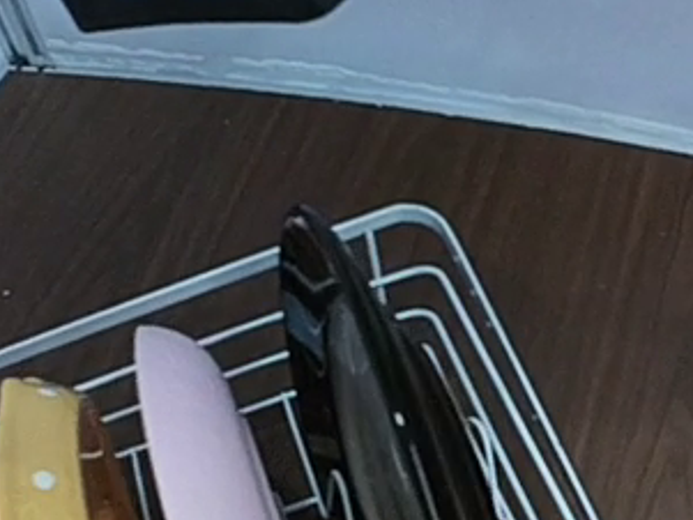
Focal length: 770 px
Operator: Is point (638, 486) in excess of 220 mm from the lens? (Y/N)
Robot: Y.
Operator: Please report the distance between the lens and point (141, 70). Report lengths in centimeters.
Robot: 64.6
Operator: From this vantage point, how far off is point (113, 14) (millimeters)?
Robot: 188
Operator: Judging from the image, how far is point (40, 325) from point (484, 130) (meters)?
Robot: 0.335
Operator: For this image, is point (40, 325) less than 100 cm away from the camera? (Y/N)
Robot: Y.
